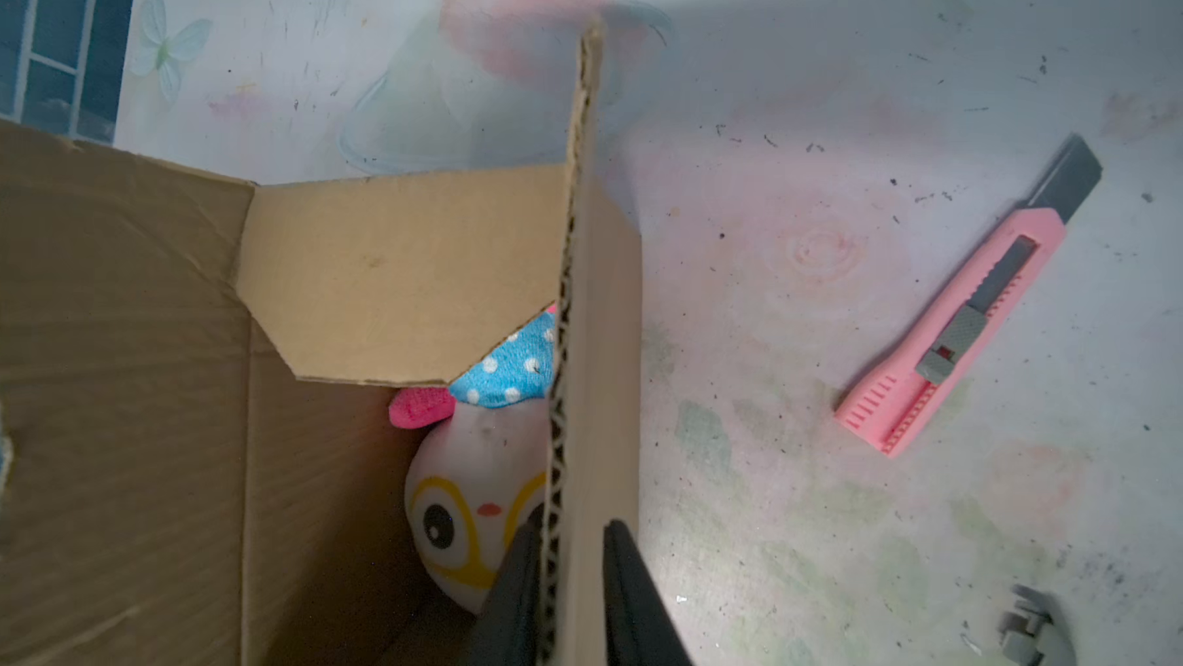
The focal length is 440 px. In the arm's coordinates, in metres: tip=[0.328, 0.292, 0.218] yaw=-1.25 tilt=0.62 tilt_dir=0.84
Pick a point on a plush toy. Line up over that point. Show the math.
Plush toy: pixel (478, 466)
Spot straight below the gripper: (561, 547)
Error right in the picture ≈ -0.083 m
Error up in the picture ≈ -0.023 m, after correcting for the viewing angle (in raw pixels, the point is above the landing spot)
Picture right, in the arm's axes = (cos(yaw), sin(yaw)) = (cos(-1.25), sin(-1.25)) = (0.315, -0.949)
Picture up, in the arm's axes = (-sin(yaw), cos(yaw)) = (0.949, 0.315)
Move = error right × picture right + error up × picture up = -0.083 × (0.315, -0.949) + (-0.023) × (0.949, 0.315) = (-0.048, 0.072) m
Target = tip + move = (0.328, 0.292) + (-0.048, 0.072) = (0.280, 0.364) m
Distance to move = √((-0.048)² + 0.072²) = 0.087 m
Lined up already (within 0.02 m)? 0.087 ≥ 0.02, so no
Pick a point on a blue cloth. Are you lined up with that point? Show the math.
Blue cloth: pixel (522, 376)
Spot straight below the gripper: (561, 547)
Error right in the picture ≈ -0.059 m
Error up in the picture ≈ 0.020 m
Picture right, in the arm's axes = (cos(yaw), sin(yaw)) = (cos(-1.25), sin(-1.25)) = (0.315, -0.949)
Picture up, in the arm's axes = (-sin(yaw), cos(yaw)) = (0.949, 0.315)
Move = error right × picture right + error up × picture up = -0.059 × (0.315, -0.949) + 0.020 × (0.949, 0.315) = (0.000, 0.062) m
Target = tip + move = (0.328, 0.292) + (0.000, 0.062) = (0.328, 0.354) m
Distance to move = √(0.000² + 0.062²) = 0.062 m
Lined up (within 0.02 m)? 0.062 ≥ 0.02, so no
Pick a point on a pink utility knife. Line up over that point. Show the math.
Pink utility knife: pixel (888, 407)
Spot straight below the gripper: (561, 547)
Error right in the picture ≈ 0.121 m
Error up in the picture ≈ 0.000 m
Picture right, in the arm's axes = (cos(yaw), sin(yaw)) = (cos(-1.25), sin(-1.25)) = (0.315, -0.949)
Picture up, in the arm's axes = (-sin(yaw), cos(yaw)) = (0.949, 0.315)
Move = error right × picture right + error up × picture up = 0.121 × (0.315, -0.949) + 0.000 × (0.949, 0.315) = (0.038, -0.115) m
Target = tip + move = (0.328, 0.292) + (0.038, -0.115) = (0.366, 0.177) m
Distance to move = √(0.038² + (-0.115)²) = 0.121 m
Lined up already (within 0.02 m)? 0.121 ≥ 0.02, so no
